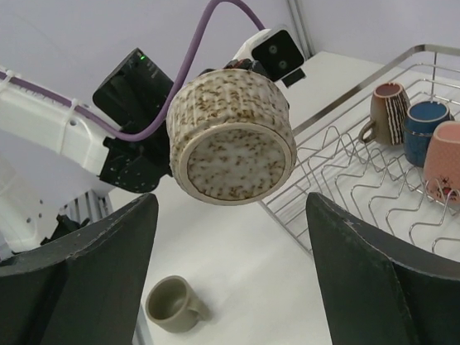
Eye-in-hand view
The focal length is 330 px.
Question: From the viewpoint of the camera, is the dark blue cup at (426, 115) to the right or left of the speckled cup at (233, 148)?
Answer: Right.

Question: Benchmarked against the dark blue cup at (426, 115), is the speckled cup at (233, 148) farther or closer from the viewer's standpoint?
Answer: Closer.

